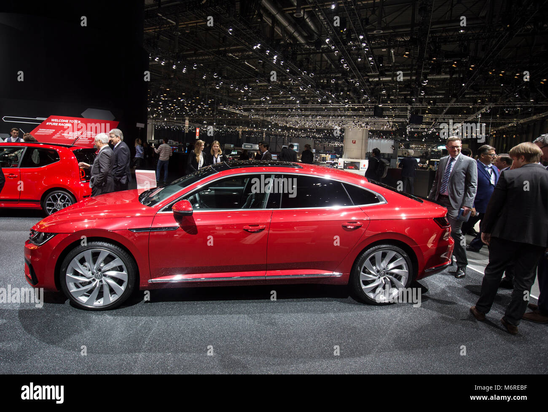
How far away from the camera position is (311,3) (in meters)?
11.2

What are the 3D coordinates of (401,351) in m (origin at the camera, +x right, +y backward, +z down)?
(1.07, -2.82, 1.22)

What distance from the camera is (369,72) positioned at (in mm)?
20781

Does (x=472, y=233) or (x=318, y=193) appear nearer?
(x=318, y=193)

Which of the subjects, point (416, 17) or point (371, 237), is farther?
point (416, 17)

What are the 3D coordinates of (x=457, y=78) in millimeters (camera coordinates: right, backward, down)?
(10701, -19719, -7450)

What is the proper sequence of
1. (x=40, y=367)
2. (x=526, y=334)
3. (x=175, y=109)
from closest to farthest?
(x=40, y=367)
(x=526, y=334)
(x=175, y=109)

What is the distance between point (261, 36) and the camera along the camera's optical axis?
13688 mm

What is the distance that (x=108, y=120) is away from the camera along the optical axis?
11555 mm

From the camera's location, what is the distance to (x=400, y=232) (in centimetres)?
349

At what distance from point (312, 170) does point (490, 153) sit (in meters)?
3.98

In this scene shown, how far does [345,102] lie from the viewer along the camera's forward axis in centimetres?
2792

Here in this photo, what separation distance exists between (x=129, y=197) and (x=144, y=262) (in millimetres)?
935

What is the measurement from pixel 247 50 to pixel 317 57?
638cm

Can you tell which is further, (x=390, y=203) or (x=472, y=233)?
(x=472, y=233)

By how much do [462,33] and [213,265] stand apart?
14344 millimetres

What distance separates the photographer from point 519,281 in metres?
3.08

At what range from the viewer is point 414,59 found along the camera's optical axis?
62.6 ft

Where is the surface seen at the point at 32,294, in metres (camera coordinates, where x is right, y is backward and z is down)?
(-2.52, -3.52, 0.92)

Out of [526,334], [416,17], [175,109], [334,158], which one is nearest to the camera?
[526,334]

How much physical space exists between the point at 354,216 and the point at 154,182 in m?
4.65

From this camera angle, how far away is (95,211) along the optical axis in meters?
3.25

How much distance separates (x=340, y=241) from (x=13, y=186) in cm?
642
